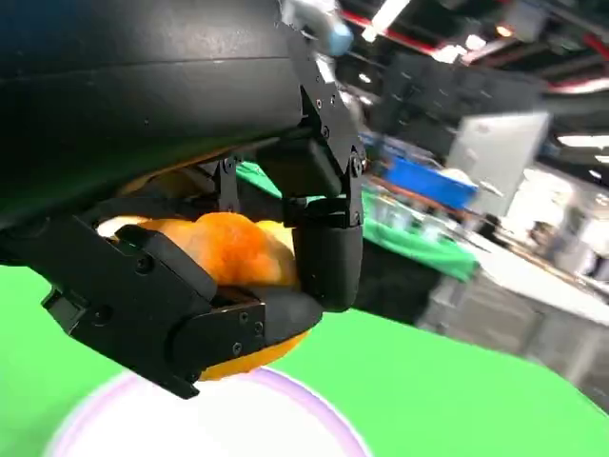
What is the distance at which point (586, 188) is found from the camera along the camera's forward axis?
392.3 centimetres

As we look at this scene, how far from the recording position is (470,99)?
2224 mm

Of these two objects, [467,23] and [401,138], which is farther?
[467,23]

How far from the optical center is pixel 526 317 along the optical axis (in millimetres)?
1287

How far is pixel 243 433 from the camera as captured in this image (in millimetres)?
272

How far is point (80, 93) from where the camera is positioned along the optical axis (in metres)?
0.06

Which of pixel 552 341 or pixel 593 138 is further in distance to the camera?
pixel 593 138

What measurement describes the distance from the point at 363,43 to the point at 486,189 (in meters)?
3.27

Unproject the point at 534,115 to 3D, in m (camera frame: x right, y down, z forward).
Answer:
(0.761, -0.389, 1.258)

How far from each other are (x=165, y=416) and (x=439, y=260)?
0.83 meters

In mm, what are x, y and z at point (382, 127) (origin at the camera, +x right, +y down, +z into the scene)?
(487, -695, 2523)

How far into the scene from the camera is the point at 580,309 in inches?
43.96

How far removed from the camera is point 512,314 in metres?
1.29

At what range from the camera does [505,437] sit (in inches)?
15.15

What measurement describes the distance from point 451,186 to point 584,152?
378.8 cm

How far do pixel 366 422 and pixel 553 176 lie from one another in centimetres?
442.5

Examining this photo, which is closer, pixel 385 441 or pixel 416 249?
pixel 385 441
